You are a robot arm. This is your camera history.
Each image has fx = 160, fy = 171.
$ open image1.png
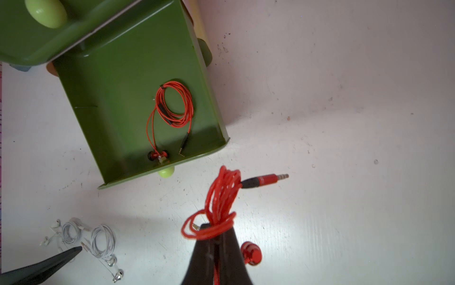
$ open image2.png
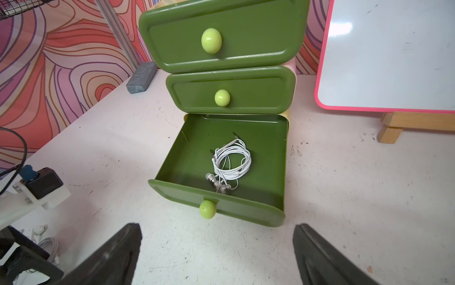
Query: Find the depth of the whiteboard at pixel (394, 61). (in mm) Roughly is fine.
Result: 224 mm
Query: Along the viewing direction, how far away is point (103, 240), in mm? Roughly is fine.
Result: 268 mm
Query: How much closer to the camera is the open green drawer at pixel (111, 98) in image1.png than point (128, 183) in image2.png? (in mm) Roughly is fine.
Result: 76 mm
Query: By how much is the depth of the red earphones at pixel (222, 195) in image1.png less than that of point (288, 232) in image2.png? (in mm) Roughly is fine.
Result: 134 mm
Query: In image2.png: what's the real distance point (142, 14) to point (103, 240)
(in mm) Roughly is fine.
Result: 329 mm
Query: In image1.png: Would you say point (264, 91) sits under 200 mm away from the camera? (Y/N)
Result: N
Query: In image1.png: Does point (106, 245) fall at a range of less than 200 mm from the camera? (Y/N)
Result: N
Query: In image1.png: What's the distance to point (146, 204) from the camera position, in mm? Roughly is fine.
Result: 326 mm
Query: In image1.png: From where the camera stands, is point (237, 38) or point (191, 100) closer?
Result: point (191, 100)
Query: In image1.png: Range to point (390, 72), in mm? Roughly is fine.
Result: 223 mm
